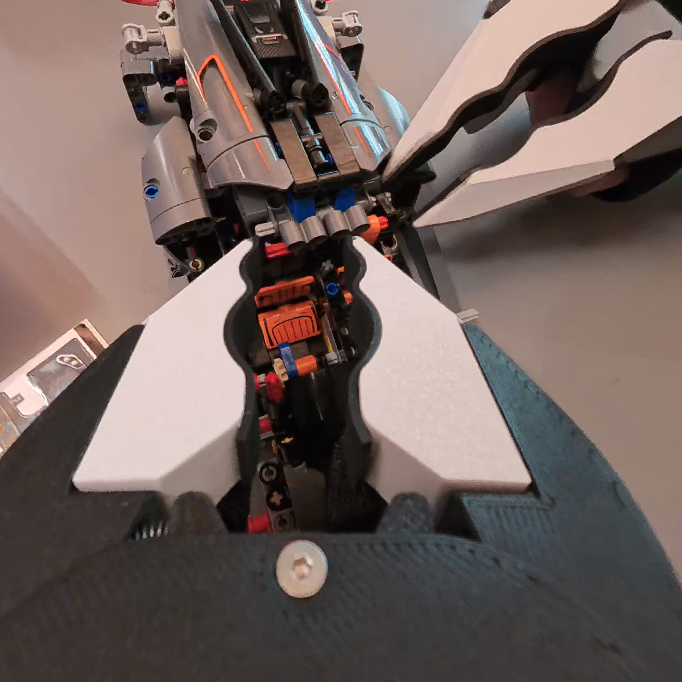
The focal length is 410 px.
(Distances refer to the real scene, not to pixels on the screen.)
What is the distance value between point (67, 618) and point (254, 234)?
0.107 metres

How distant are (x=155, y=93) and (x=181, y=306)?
5.28 inches

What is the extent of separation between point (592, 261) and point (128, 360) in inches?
8.95

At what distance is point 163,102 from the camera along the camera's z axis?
0.165 metres

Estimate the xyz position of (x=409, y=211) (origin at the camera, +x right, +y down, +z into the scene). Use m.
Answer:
(0.026, -0.053, 0.160)

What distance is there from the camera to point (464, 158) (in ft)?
0.725

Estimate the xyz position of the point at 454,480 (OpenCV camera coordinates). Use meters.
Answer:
(0.016, 0.020, 0.068)

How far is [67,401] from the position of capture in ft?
0.240

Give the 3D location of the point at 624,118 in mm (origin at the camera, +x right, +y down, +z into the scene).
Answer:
(89, -72, 130)

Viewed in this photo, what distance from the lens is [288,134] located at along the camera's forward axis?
13.0cm

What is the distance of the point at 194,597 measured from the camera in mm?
50

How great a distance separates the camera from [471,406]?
0.079 m

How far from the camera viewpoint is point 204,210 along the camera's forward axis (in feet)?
0.439

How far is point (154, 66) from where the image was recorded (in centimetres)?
14.9

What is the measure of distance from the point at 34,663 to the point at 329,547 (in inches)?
1.28

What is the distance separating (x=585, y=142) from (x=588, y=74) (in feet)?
0.181

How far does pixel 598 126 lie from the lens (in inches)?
5.17
